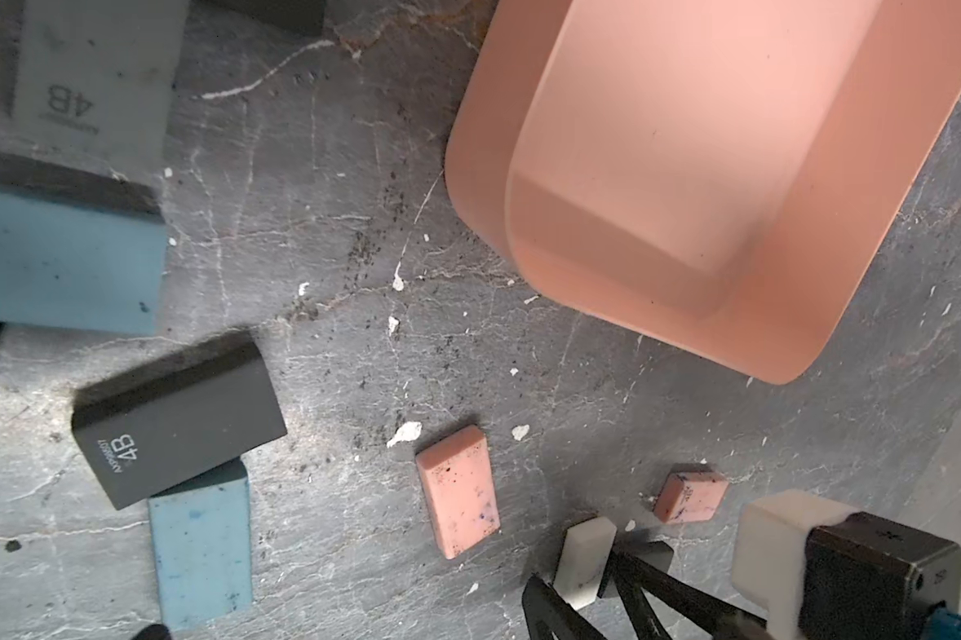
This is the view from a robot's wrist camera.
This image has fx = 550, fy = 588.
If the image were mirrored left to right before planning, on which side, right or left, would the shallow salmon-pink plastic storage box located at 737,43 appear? Left.
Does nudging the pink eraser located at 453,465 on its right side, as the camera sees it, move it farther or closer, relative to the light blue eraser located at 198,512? Closer.
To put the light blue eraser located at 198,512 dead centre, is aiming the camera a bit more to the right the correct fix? No.
